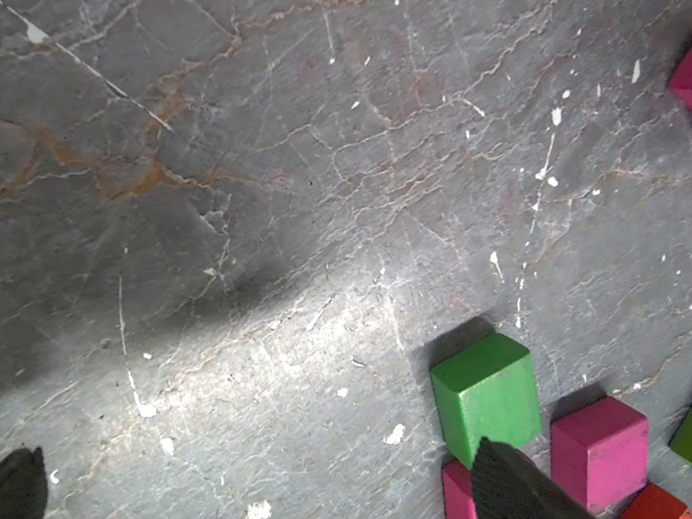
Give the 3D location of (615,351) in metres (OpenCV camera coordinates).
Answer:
(0.104, 0.033, 0.208)

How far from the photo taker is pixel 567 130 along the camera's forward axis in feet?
0.553

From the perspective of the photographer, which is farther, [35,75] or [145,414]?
[145,414]

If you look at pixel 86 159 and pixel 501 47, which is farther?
pixel 501 47

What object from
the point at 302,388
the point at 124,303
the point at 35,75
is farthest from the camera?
the point at 302,388

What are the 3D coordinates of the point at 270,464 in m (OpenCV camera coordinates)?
(-0.025, 0.060, 0.145)

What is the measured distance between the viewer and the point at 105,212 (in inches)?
4.11

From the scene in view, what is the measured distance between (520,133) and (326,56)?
73 millimetres

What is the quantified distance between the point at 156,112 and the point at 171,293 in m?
0.045

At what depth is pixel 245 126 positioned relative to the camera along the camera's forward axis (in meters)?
0.116

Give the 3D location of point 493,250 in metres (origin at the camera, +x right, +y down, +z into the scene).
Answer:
(0.047, -0.004, 0.166)

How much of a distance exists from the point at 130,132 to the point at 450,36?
9.6cm

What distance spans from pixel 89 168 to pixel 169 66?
1.21 inches

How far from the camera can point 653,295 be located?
0.210 meters

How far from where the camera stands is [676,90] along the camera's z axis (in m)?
0.185

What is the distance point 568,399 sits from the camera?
0.663ft

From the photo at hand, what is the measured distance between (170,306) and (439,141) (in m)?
0.093

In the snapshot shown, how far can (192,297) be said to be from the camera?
0.120 meters

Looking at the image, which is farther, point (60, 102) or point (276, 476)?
point (276, 476)

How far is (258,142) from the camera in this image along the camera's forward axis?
0.119 m

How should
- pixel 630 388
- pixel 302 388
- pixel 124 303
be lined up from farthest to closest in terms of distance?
pixel 630 388, pixel 302 388, pixel 124 303

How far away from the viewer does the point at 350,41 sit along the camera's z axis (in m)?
0.124

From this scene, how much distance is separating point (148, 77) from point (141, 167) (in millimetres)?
21
